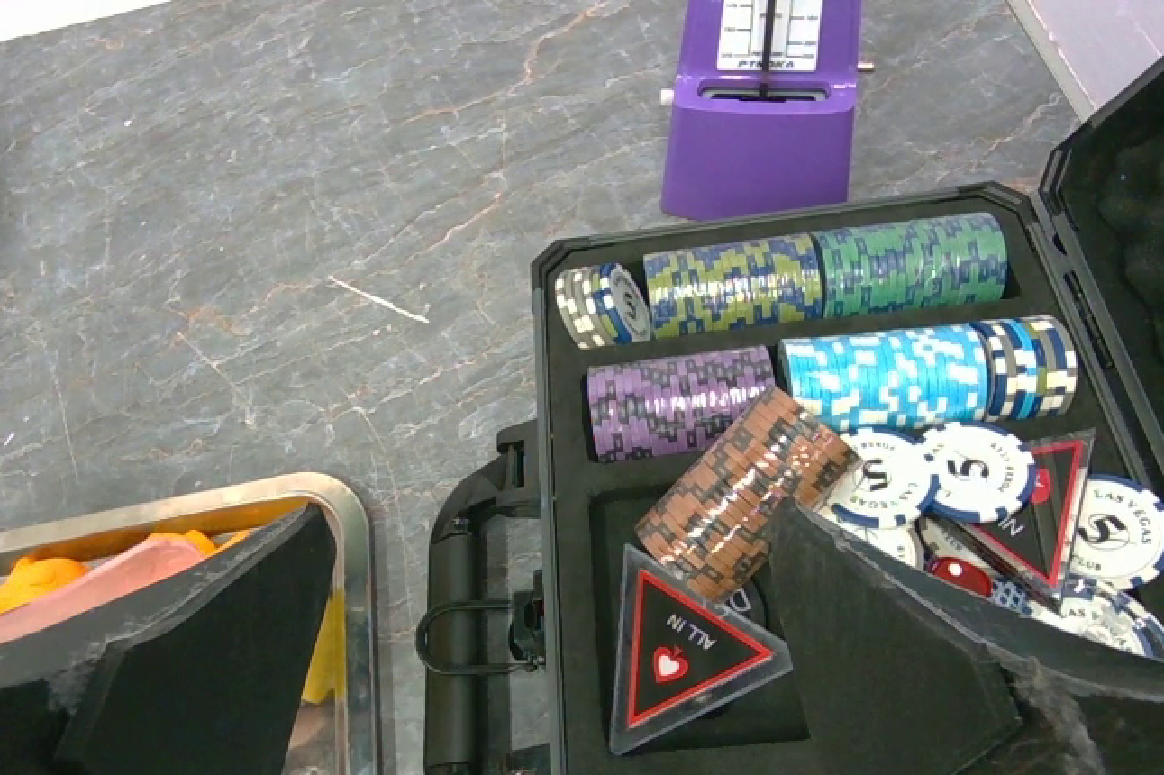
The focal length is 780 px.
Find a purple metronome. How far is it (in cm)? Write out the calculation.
Location: (761, 109)
Opposite edges: (671, 109), (854, 109)
Apparent size = 854 - 671 = 183 px
Actual size ≈ 8.0 cm
Distance from the camera = focal length * actual size / apparent size = 780 * 8.0 / 183 = 34.1 cm
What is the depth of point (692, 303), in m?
0.307
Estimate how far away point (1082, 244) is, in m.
0.294
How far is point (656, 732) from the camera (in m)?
0.253
